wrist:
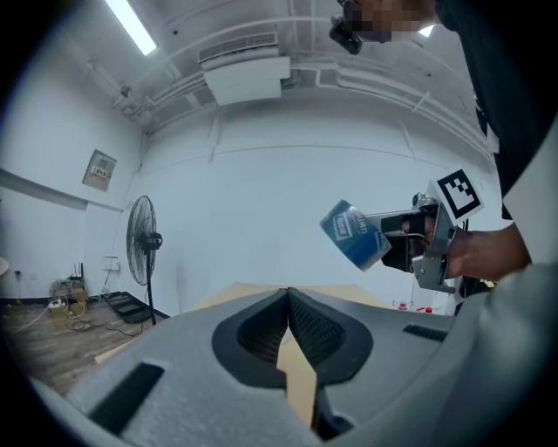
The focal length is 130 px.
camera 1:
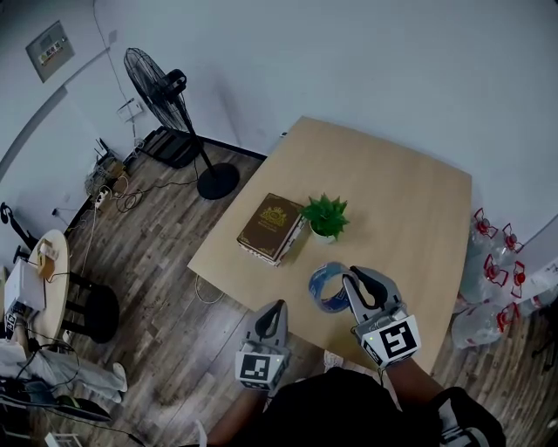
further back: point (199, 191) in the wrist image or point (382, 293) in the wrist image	Point (199, 191) in the wrist image
